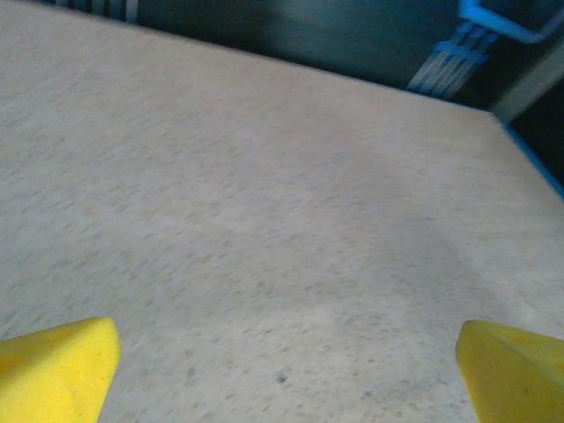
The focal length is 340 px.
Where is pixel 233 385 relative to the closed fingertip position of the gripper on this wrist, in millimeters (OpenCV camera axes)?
(-34, 83, 136)

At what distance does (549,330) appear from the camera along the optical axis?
0.395 metres

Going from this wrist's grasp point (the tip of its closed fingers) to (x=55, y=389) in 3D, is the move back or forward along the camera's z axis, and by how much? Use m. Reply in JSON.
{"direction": "back", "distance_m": 0.023}

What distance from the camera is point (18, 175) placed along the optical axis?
0.255 meters

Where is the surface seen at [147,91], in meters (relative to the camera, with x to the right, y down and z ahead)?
(-0.143, -0.128, 0.364)

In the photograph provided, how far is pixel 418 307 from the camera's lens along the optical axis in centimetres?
33.6

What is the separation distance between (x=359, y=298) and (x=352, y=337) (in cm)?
4.0

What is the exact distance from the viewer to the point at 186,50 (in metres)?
0.435

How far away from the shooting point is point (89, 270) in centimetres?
23.6

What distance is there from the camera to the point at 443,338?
12.81 inches

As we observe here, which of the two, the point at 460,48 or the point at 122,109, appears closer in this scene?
the point at 122,109

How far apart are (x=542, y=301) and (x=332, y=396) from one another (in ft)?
1.095

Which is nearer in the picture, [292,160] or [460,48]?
[292,160]

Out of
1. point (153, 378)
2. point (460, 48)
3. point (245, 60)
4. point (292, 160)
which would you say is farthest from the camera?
point (460, 48)

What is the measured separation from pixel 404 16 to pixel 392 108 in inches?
5.59

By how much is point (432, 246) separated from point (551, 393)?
36.1 centimetres

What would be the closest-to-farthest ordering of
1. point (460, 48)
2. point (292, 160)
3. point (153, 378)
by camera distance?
point (153, 378) < point (292, 160) < point (460, 48)

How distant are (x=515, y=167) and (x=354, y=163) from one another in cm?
39.4

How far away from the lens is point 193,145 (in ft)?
1.129

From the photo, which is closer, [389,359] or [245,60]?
[389,359]

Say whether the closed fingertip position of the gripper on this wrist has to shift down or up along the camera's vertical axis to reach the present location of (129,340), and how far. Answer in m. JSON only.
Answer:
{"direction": "down", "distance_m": 0.050}

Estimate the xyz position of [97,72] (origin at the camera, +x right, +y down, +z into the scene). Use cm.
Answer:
(-19.0, -14.3, 35.1)

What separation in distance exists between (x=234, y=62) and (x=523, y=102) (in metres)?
0.657

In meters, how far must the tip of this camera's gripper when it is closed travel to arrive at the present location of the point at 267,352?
0.174

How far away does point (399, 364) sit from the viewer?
29.0 cm

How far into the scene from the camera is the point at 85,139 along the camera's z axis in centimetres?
29.7

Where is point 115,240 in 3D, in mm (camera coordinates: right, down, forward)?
(-125, 22, 256)
